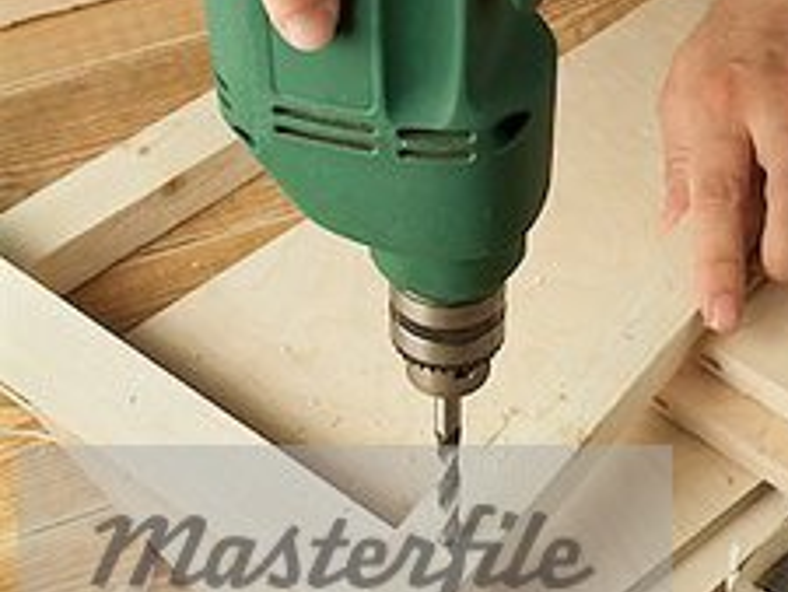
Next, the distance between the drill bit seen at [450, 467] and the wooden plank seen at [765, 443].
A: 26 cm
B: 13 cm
B
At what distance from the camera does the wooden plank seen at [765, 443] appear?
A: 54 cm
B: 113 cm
B
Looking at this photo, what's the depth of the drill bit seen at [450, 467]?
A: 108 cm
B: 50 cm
A
